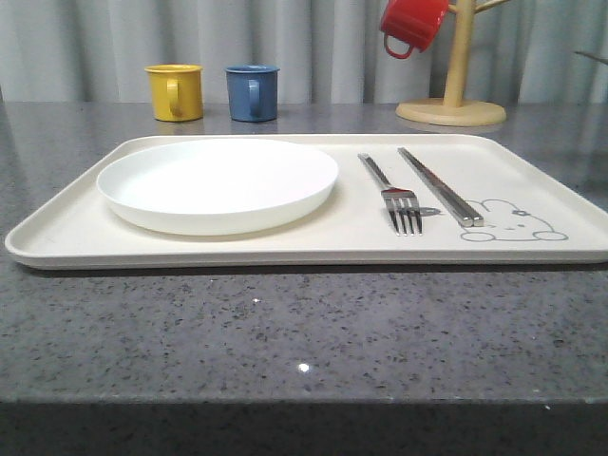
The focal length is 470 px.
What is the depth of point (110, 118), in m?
0.85
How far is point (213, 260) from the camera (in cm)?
26.0
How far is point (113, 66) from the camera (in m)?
0.81
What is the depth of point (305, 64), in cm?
75.1
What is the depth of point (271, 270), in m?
0.27
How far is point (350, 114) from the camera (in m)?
0.77
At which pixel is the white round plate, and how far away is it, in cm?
(136, 186), 38.7 cm
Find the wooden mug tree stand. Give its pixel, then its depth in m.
(449, 110), 0.662 m
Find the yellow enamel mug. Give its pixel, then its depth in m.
(176, 91), 0.604 m
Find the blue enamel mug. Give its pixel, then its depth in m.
(252, 87), 0.603 m
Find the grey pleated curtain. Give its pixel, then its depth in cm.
(51, 50), 74.2 cm
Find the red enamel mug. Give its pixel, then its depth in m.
(407, 26), 0.608 m
